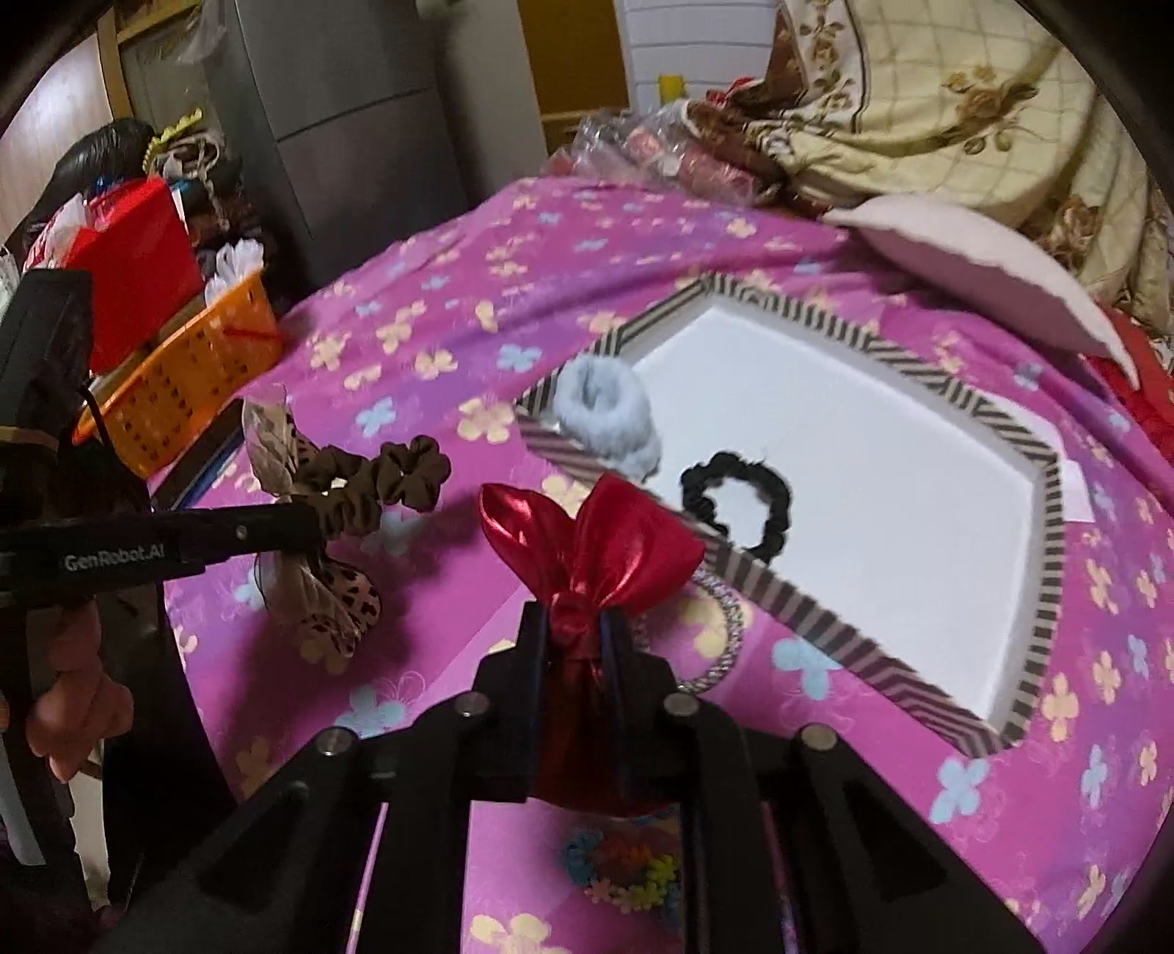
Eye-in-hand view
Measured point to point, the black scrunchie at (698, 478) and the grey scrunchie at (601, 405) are 0.066 metres apart.
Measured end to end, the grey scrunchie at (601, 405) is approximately 0.074 metres.
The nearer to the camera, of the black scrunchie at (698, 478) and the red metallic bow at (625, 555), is the red metallic bow.
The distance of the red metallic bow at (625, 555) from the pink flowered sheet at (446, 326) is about 0.350 metres.
